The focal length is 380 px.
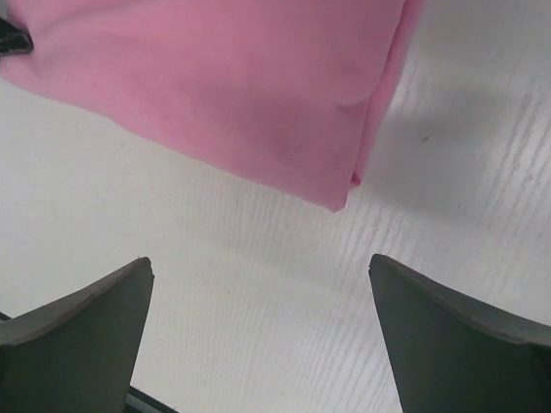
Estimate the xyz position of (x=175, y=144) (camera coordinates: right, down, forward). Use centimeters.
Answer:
(-5.8, -3.6, 22.0)

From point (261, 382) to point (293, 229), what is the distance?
0.119m

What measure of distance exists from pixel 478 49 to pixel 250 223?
146mm

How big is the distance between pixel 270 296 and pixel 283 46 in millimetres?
147

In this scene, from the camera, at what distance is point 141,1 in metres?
0.201

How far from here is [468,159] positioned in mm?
187

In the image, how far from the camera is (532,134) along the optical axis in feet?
0.580

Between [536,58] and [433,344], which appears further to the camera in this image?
[536,58]

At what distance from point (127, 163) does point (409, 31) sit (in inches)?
7.39

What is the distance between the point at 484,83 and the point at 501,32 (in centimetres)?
2.1

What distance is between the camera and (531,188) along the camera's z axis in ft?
0.599

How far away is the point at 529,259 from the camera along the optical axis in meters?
0.191

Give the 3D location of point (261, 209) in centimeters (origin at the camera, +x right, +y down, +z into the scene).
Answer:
(-0.9, 0.1, 23.1)

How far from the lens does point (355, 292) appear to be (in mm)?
224

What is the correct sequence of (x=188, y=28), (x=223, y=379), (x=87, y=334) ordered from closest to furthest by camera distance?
(x=87, y=334) < (x=188, y=28) < (x=223, y=379)

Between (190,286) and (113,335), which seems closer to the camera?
(113,335)

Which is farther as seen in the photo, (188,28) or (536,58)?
(188,28)

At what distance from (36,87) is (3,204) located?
126 millimetres

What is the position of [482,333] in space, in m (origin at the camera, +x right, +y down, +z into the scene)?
(0.040, 0.025, 0.074)

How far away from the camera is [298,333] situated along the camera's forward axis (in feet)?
0.800

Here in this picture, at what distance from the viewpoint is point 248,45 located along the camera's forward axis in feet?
0.627

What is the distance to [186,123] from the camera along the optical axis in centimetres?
21.4

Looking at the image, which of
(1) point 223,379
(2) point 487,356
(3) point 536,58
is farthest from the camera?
(1) point 223,379
